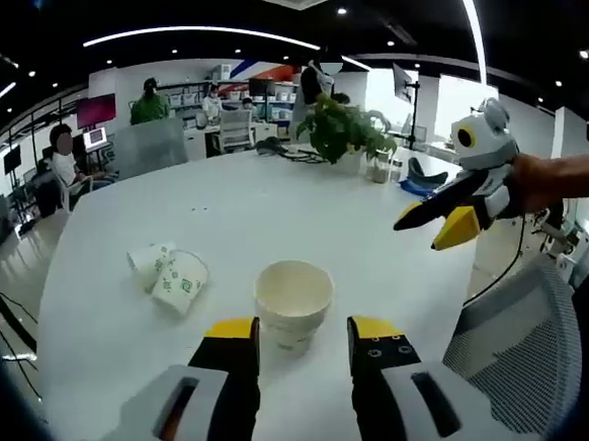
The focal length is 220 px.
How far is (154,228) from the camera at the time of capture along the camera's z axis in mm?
449

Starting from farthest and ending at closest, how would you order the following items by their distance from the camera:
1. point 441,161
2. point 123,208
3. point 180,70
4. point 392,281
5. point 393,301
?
point 180,70, point 441,161, point 123,208, point 392,281, point 393,301

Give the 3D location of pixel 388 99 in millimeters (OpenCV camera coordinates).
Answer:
(2461, -3226, 4638)

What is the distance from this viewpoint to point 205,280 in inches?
11.46

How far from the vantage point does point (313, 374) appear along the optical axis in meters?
0.20

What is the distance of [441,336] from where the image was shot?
22.1cm

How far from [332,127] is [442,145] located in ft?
12.30

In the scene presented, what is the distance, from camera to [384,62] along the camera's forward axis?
4.19 m

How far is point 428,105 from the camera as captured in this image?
403.7 cm

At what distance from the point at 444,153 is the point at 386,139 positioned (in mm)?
3007

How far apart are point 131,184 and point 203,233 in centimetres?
62.1

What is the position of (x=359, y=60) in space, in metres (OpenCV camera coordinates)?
(1.765, -4.470, 4.514)

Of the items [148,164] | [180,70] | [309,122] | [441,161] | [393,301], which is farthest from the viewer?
[180,70]

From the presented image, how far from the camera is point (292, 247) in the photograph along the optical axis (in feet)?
1.36

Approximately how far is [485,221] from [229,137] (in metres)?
2.96

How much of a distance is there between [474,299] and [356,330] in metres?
0.34

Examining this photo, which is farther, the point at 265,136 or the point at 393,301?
the point at 265,136

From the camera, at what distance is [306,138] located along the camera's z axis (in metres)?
1.44

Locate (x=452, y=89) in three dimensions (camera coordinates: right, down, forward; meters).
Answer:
(3.807, -3.197, 3.368)

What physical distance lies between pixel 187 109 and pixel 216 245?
4643 mm

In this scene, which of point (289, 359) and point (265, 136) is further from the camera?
point (265, 136)

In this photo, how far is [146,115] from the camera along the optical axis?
1571mm

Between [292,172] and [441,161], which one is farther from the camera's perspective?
[441,161]
